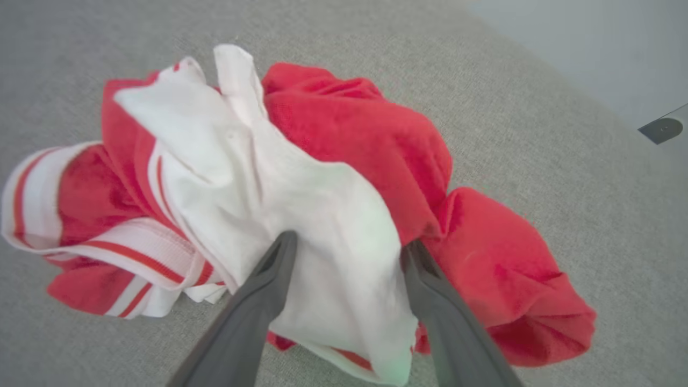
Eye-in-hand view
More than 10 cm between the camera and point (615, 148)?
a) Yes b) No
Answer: a
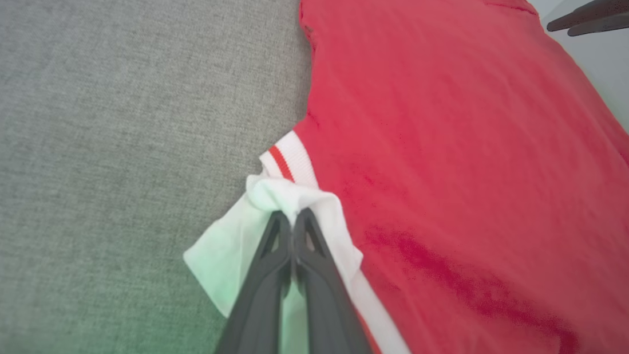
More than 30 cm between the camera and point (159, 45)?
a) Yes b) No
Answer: b
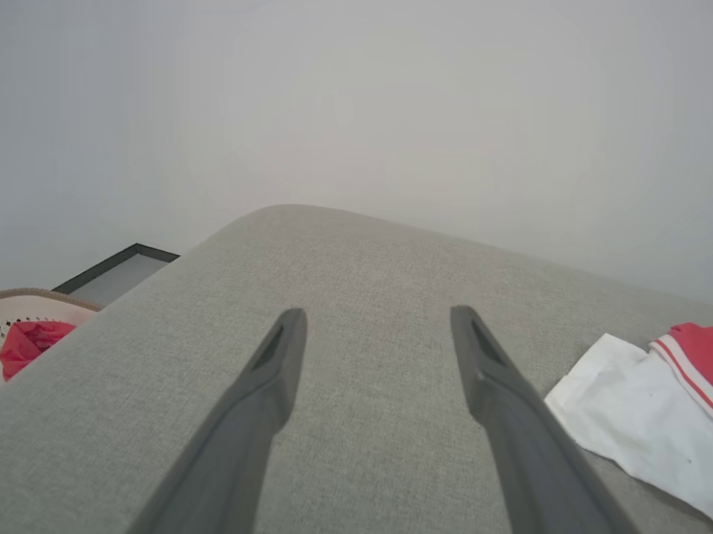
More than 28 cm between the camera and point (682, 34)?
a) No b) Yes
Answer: b
